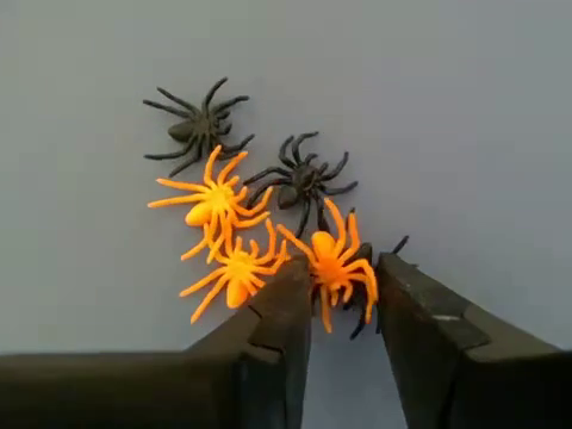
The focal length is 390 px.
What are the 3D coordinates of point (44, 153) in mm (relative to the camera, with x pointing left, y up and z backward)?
(79, 20, -130)

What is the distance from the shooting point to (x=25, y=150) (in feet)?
0.429

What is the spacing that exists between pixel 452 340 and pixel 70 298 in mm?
108

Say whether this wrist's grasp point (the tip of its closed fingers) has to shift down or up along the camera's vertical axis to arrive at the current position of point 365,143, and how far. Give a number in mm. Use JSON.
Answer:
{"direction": "up", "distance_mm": 41}

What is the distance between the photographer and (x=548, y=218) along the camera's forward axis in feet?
0.371

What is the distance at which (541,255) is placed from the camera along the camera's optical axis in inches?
4.36

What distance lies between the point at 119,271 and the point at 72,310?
0.058 ft

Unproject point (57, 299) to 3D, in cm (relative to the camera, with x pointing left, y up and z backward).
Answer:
(6.8, -2.6, -11.9)

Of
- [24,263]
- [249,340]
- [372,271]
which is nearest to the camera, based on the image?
[249,340]

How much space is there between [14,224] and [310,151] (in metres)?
0.096

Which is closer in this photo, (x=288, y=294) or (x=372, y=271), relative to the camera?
(x=288, y=294)

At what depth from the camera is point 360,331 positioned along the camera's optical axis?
0.355ft

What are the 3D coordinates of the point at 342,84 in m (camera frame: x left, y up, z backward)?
(-0.019, 0.043, -0.128)

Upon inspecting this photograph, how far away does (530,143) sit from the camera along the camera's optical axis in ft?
0.388

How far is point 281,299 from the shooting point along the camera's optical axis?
7.7 cm

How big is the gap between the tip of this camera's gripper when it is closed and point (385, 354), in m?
0.025

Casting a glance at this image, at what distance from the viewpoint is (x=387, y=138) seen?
122 millimetres

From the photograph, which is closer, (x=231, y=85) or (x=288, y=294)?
(x=288, y=294)

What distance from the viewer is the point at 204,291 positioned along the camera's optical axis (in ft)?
0.382

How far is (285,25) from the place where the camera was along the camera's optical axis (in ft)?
0.441

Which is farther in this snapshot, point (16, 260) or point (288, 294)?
point (16, 260)

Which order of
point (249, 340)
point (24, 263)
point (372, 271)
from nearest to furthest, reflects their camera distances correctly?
point (249, 340) → point (372, 271) → point (24, 263)

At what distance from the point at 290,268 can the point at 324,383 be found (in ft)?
0.125

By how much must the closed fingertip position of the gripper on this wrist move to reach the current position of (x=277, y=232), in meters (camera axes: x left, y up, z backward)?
(0.018, 0.013, -0.006)

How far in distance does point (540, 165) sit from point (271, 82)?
90 mm

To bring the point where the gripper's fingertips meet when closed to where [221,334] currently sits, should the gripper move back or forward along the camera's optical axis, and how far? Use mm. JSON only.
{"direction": "back", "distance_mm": 44}
